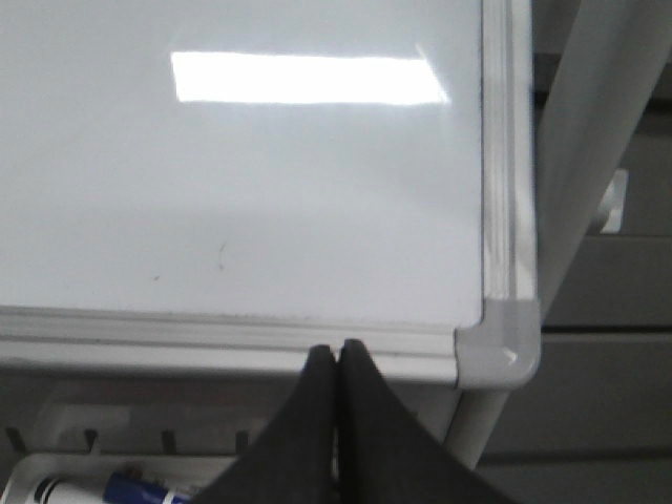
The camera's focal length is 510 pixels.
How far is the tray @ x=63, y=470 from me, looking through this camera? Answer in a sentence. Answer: The tray @ x=63, y=470 has a depth from the camera of 30.0 cm.
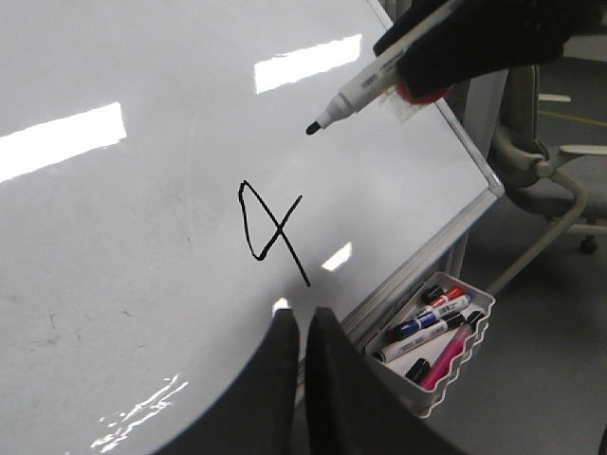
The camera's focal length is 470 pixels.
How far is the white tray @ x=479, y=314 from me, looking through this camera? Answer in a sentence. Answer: The white tray @ x=479, y=314 has a depth from the camera of 61.4 cm.
